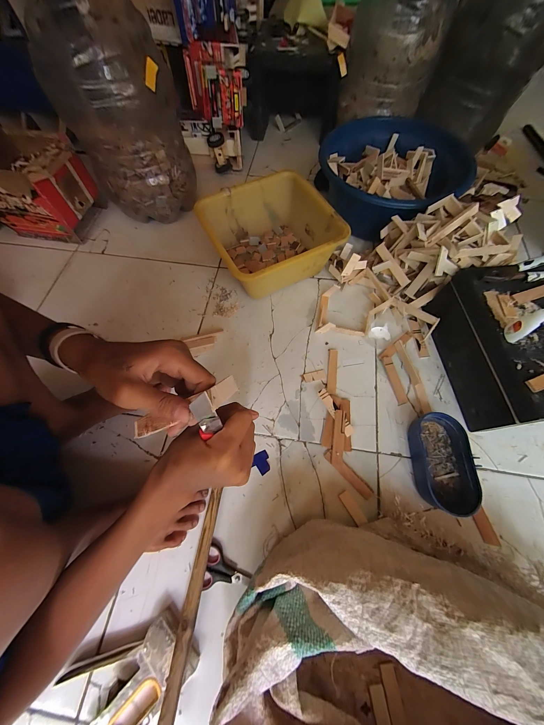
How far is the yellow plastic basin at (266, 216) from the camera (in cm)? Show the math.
Edges: (221, 260), (324, 199)
Real span ~ 28.7 cm
Span in pixels = sqrt((324 - 221)**2 + (260 - 199)**2) = 120 px
Focal length ~ 240 px
Depth = focal length * real span / span in pixels = 240 * 28.7 / 120 = 57.4 cm
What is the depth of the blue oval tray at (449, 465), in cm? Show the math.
Edges: (430, 412), (458, 517)
Real span ~ 18.9 cm
Span in pixels = sqrt((458 - 430)**2 + (517 - 412)**2) = 109 px
Depth = focal length * real span / span in pixels = 240 * 18.9 / 109 = 41.6 cm
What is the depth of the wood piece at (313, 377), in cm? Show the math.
Edges: (301, 376), (325, 376)
Real span ~ 5.1 cm
Span in pixels = 325 - 301 = 24 px
Depth = focal length * real span / span in pixels = 240 * 5.1 / 24 = 51.0 cm
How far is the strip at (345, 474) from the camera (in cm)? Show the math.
Edges: (326, 450), (371, 497)
Real span ~ 11.6 cm
Span in pixels = sqrt((371 - 326)**2 + (497 - 450)**2) = 65 px
Depth = focal length * real span / span in pixels = 240 * 11.6 / 65 = 42.8 cm
